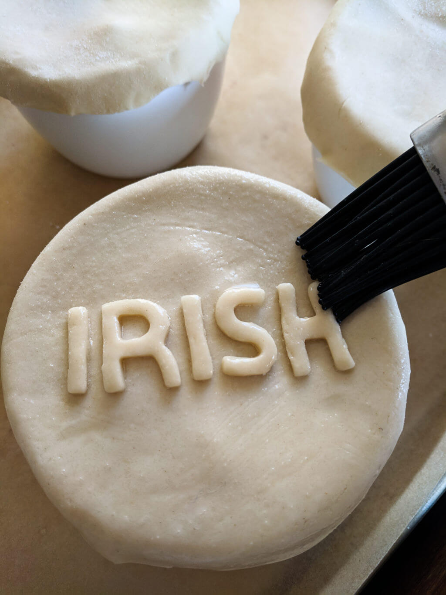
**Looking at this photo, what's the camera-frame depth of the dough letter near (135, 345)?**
22.9 cm

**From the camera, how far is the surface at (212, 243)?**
24.7 cm

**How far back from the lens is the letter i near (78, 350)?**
22.9 cm

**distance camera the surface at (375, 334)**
23.5 cm

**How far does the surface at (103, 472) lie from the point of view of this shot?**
22.0 cm

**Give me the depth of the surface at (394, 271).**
21.7 cm

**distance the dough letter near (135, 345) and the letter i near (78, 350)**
1.9 cm

